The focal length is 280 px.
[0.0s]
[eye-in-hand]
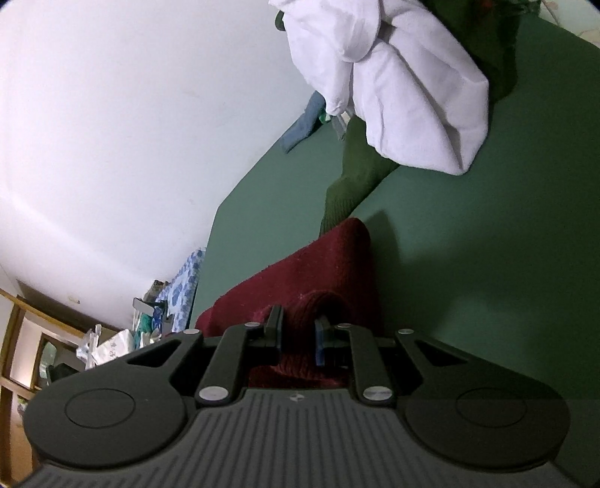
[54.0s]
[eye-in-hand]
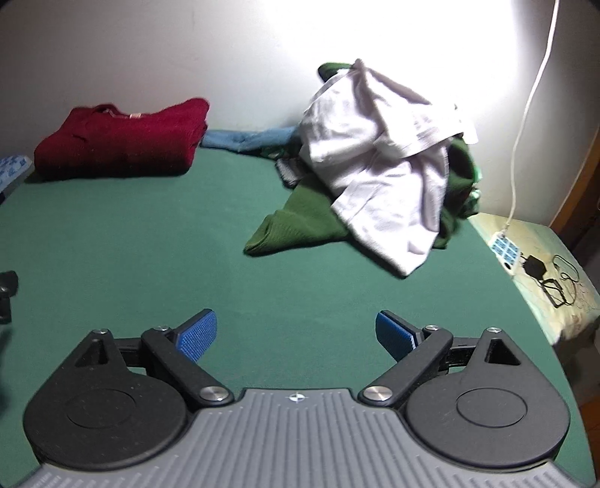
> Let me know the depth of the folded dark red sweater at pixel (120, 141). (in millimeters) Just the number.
326
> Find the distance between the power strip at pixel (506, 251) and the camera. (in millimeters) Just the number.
555
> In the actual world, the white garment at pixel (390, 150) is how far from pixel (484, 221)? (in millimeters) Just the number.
591
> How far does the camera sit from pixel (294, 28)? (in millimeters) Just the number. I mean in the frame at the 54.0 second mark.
416
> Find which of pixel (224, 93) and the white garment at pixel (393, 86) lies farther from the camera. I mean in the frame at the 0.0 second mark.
pixel (224, 93)
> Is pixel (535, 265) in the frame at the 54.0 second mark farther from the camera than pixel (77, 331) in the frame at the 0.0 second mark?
nope
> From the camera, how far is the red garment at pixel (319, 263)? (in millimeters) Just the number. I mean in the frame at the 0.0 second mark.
225
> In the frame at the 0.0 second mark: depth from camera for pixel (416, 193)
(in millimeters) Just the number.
223
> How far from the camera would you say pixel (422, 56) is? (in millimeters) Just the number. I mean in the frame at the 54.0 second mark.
465
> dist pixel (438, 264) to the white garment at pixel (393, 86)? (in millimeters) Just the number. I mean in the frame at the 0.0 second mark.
153
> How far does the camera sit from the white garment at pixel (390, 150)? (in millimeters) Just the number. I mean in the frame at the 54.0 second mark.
307
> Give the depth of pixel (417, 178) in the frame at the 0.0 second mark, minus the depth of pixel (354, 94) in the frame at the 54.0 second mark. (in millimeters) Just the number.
-117
